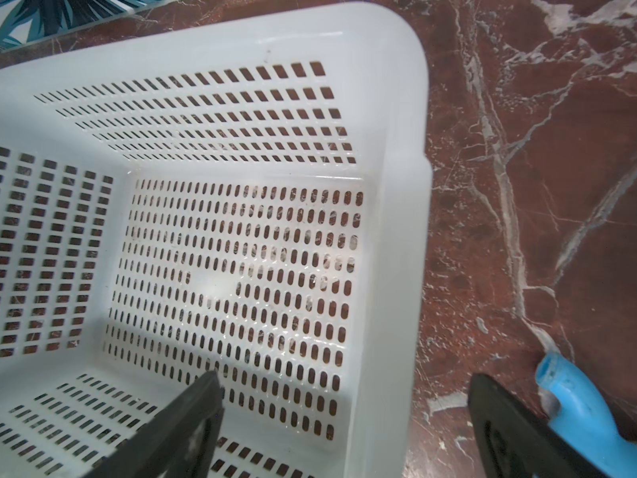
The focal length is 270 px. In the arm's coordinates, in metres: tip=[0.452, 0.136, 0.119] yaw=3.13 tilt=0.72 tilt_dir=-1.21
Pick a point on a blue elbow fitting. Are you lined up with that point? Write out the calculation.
Blue elbow fitting: pixel (581, 422)
Going straight down, the gripper lands at: (387, 341)
Error right in the image ≈ 0.100 m
Error up in the image ≈ -0.028 m
Image right, in the arm's axes = (cos(yaw), sin(yaw)) = (cos(3.13), sin(3.13)) = (-1.000, 0.012)
Image up, in the arm's axes = (-sin(yaw), cos(yaw)) = (-0.012, -1.000)
Move = error right × image right + error up × image up = 0.100 × (-1.000, 0.012) + (-0.028) × (-0.012, -1.000) = (-0.100, 0.029) m
Target = tip + move = (0.452, 0.136) + (-0.100, 0.029) = (0.352, 0.165) m
Length of the move = √((-0.100)² + 0.029²) = 0.104 m
Lined up (within 0.02 m)? 0.104 ≥ 0.02, so no
